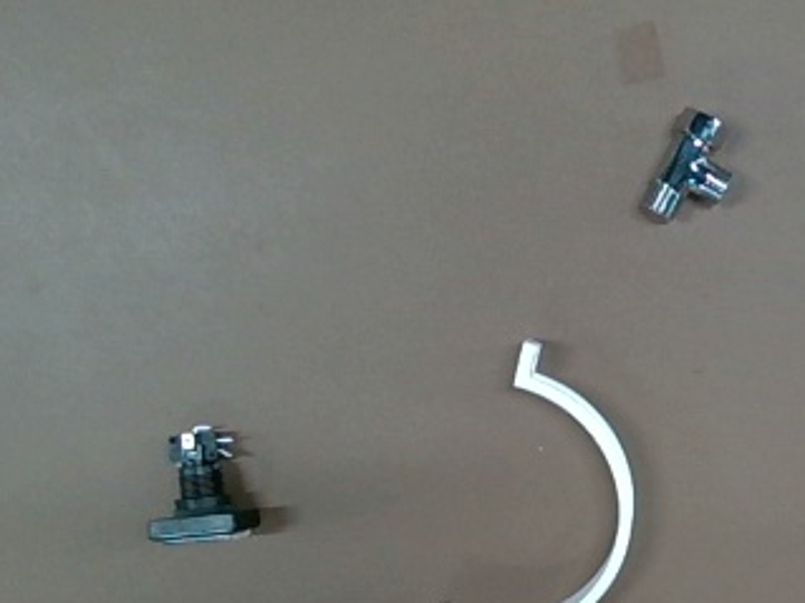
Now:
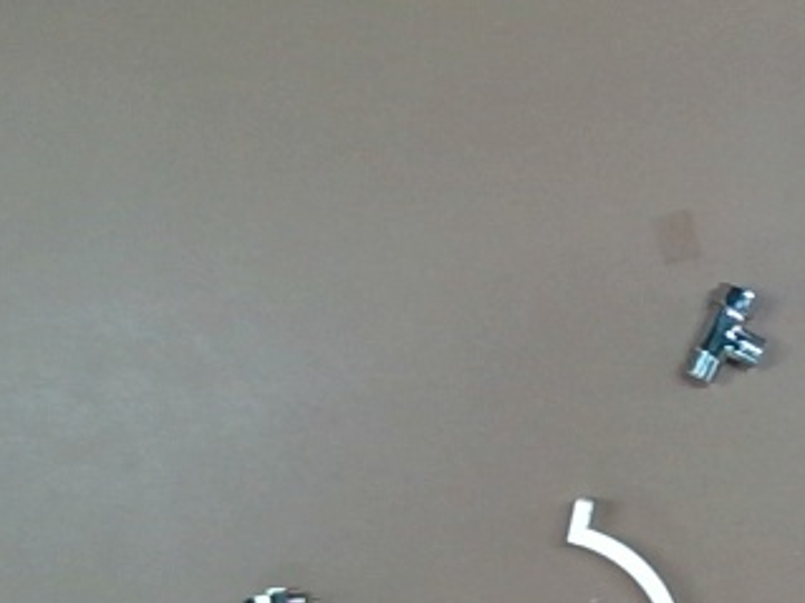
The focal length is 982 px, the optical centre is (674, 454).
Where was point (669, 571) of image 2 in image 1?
[621, 420]
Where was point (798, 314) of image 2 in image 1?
[769, 146]
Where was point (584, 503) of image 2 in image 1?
[531, 345]
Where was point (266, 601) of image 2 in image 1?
[191, 440]
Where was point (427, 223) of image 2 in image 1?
[360, 24]
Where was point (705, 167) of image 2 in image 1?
out of view
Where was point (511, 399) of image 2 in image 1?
[453, 229]
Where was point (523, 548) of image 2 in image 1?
[467, 391]
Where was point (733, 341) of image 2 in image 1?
[696, 174]
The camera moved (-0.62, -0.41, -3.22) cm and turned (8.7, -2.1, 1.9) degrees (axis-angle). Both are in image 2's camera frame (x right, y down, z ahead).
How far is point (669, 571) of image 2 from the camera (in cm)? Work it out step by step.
In image 1: (621, 420)
Lens distortion: small
Without the rotation = (621, 420) rotated by (-8.7, 2.1, -1.9) degrees = (658, 571)
Disparity in x = 658 - 669 = -11 px
Pixels from centre = 658 - 674 = -16 px
Depth = (focal length * move right - pixels from centre * move ahead) / disparity = (982 * (-0.62) - (-16) * (-3.22)) / (-11) = (-608.84 - 51.52) / (-11) = -660.36 / (-11) = 60.0 cm
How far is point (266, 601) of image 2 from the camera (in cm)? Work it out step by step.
In image 1: (191, 440)
Lens distortion: small
Without the rotation = (191, 440) rotated by (-8.7, 2.1, -1.9) degrees = (232, 604)
Disparity in x = 232 - 266 = -34 px
Pixels from centre = 232 - 674 = -442 px
Depth = (focal length * move right - pixels from centre * move ahead) / disparity = (982 * (-0.62) - (-442) * (-3.22)) / (-34) = (-608.84 - 1423.24) / (-34) = -2032.08 / (-34) = 59.8 cm
